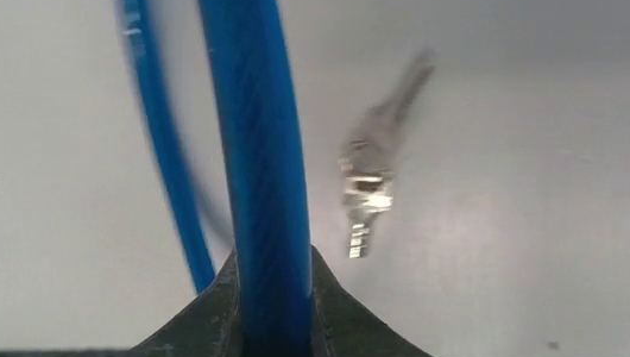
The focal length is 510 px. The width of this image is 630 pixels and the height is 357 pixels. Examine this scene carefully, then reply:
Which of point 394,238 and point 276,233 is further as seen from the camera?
point 394,238

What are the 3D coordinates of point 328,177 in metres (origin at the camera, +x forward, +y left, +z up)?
(0.208, -0.005, 0.000)

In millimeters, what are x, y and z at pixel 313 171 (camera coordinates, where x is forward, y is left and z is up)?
(210, 1, 3)

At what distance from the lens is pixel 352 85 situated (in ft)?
0.615

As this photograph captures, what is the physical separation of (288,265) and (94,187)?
0.728ft

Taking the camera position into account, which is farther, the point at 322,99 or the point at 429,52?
the point at 322,99

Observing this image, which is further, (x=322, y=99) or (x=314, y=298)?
(x=322, y=99)

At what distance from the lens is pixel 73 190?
0.281m

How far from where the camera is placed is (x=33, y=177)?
11.47 inches

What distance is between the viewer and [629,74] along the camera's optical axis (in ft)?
0.499

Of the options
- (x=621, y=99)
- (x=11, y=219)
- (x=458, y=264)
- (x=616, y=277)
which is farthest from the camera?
(x=11, y=219)

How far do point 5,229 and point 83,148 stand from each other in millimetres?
119

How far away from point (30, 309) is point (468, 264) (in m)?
0.320

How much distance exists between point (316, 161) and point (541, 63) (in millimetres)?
87

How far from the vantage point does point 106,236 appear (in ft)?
0.936

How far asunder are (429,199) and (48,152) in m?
0.210

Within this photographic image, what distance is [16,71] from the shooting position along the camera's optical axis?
0.855ft

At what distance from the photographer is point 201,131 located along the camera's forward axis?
0.737ft

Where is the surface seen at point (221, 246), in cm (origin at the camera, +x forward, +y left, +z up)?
(24.6, 4.6, -3.3)

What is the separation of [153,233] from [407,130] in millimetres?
151

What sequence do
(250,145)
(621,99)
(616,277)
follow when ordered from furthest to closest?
(616,277) > (621,99) > (250,145)

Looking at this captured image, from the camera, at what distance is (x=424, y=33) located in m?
0.170

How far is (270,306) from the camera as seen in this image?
0.083 m
